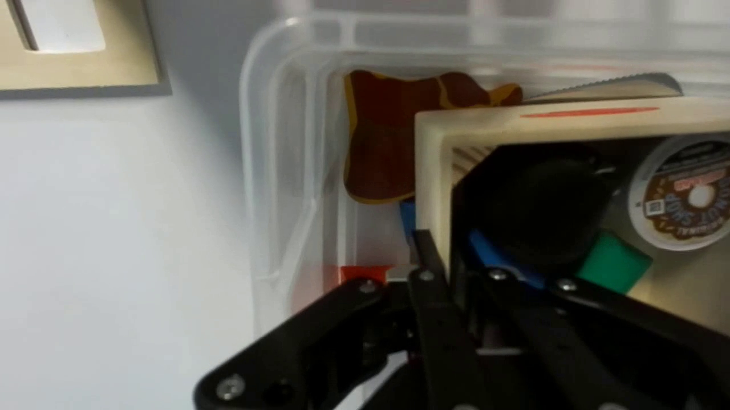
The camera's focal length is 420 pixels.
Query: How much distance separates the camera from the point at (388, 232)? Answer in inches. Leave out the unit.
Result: 9.2
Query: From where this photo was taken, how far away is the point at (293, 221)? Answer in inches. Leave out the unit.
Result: 8.9
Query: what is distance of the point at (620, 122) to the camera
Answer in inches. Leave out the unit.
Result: 5.4
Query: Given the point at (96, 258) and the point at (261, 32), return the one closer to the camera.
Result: point at (261, 32)
